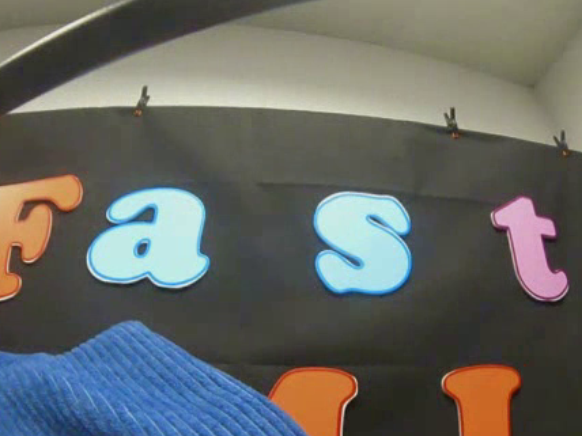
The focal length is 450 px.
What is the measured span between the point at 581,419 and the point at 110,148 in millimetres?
1381

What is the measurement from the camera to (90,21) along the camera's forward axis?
0.106 meters

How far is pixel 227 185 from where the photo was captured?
1052 millimetres

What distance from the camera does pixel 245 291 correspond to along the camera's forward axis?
84.2 cm

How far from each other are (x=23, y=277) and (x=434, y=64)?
2.336 meters

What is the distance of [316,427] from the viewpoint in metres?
0.651

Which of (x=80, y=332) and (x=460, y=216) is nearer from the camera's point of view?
(x=80, y=332)

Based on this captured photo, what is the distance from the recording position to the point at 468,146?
128.6cm

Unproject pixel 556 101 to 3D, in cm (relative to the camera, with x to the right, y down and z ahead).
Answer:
(162.6, -89.7, 228.3)

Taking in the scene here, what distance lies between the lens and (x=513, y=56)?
229.4cm

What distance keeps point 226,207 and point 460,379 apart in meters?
0.660

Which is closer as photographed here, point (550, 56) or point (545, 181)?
point (545, 181)

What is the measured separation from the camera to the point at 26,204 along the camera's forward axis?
0.957m

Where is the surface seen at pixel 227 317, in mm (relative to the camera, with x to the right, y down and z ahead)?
(-121, 211, 799)

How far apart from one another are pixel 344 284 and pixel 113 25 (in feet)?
2.652

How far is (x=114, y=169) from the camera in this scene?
1060mm

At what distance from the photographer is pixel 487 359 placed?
772 mm

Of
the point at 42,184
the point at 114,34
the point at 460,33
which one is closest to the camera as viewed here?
the point at 114,34

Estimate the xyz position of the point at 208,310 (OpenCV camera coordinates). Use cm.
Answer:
(-15.9, 19.8, 80.8)

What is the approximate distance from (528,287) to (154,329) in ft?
2.747

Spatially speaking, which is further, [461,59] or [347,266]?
[461,59]

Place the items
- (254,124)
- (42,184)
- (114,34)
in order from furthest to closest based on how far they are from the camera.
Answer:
(254,124)
(42,184)
(114,34)

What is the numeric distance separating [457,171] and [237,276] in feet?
2.386
